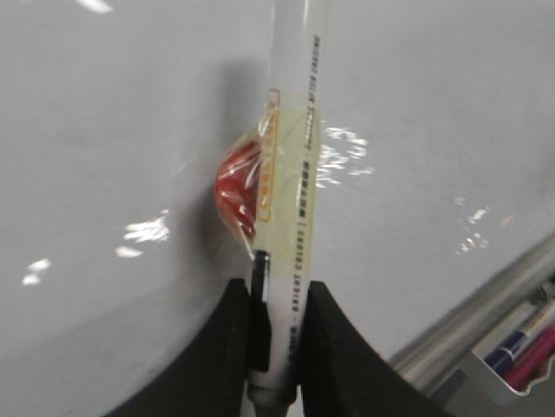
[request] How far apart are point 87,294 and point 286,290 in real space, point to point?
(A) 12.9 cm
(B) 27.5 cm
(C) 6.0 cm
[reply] C
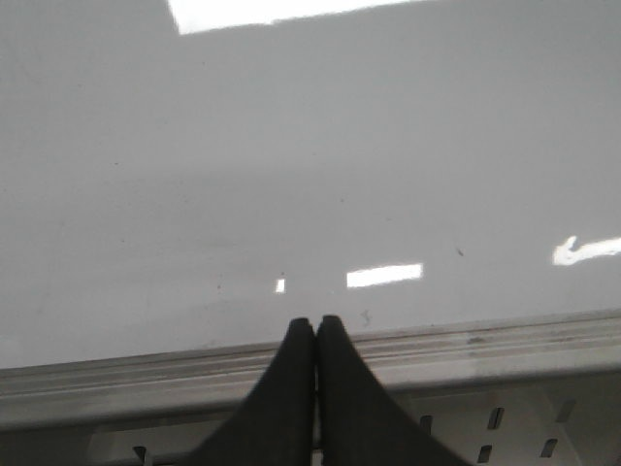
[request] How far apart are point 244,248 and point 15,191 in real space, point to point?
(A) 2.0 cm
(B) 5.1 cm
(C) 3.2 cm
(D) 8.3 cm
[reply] D
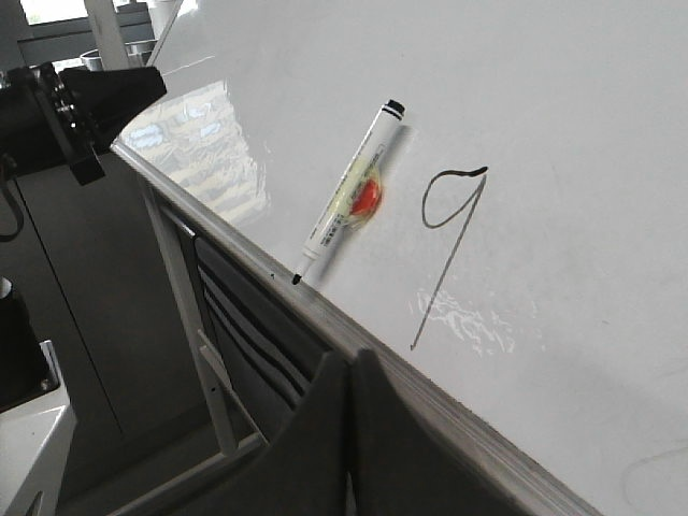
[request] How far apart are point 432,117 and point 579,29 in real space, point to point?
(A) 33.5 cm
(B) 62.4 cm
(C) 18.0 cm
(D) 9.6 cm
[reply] D
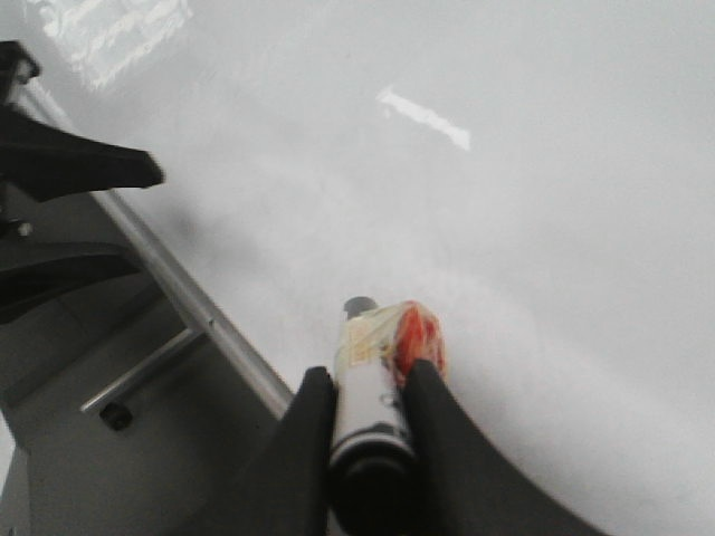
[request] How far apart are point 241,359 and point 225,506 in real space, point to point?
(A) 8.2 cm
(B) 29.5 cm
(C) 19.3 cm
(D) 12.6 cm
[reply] B
